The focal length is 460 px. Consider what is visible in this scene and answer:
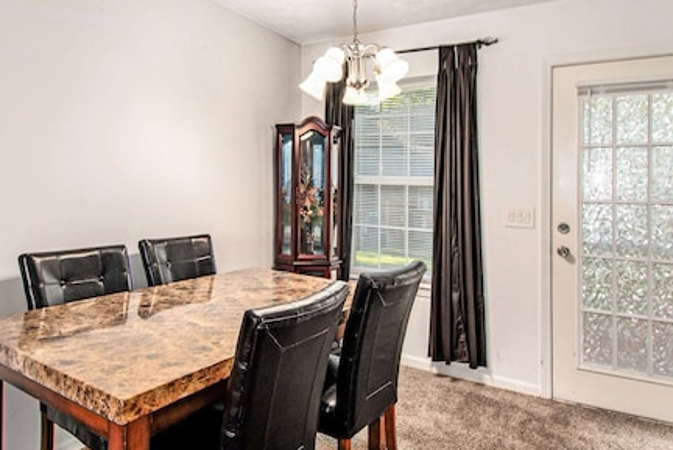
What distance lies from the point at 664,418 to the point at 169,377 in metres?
2.98

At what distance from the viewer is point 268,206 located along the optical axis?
3645 millimetres

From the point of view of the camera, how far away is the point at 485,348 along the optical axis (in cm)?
328

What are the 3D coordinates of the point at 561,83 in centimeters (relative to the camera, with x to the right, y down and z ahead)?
(146, -93, 300)

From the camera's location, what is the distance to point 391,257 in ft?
12.4

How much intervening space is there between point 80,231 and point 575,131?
9.74 feet

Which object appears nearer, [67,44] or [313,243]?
[67,44]

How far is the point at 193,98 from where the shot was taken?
2.92m

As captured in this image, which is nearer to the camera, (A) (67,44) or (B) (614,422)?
(A) (67,44)

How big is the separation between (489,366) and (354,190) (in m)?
1.65

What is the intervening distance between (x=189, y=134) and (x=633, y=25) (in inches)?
111

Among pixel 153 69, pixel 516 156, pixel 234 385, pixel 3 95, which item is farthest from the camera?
pixel 516 156

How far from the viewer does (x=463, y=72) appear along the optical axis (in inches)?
127

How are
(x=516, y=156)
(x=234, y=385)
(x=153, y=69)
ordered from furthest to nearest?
(x=516, y=156) > (x=153, y=69) > (x=234, y=385)

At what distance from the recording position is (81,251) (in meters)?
2.03

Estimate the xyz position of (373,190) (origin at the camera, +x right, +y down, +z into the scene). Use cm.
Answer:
(29, -29, 380)

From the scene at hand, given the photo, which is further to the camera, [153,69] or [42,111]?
[153,69]

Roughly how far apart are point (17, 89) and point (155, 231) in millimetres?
1018

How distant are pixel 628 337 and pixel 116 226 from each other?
10.1 ft

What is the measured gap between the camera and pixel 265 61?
11.6ft

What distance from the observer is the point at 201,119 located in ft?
9.82

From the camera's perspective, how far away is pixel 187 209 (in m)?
2.92

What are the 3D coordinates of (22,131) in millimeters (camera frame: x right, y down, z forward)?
(-1427, -425, 2028)
